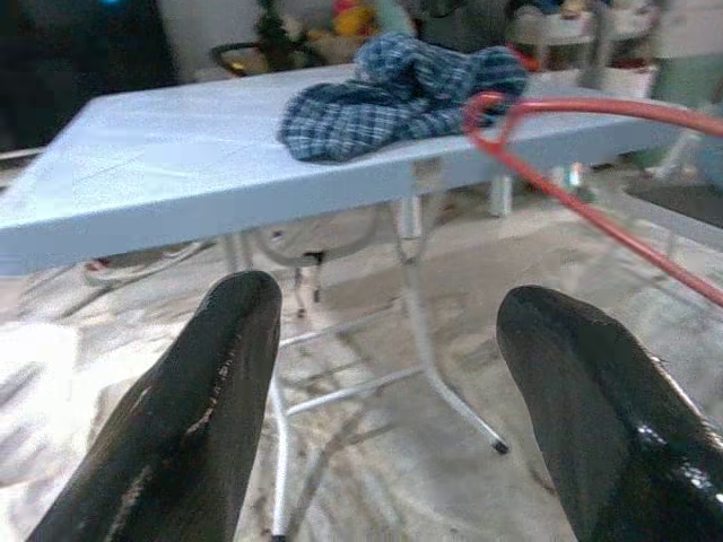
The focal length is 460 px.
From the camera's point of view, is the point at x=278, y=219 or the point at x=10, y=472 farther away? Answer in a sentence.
I think the point at x=10, y=472.
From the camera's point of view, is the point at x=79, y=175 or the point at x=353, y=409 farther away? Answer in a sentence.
I think the point at x=353, y=409.
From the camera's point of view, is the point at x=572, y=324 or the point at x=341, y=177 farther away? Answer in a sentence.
I think the point at x=341, y=177.
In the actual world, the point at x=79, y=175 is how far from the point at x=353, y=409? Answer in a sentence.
It's about 82.6 cm.
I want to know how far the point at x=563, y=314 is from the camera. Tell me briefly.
Looks like 8.2 cm.
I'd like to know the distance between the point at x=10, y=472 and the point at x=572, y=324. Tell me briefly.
Just about 135.1 cm.
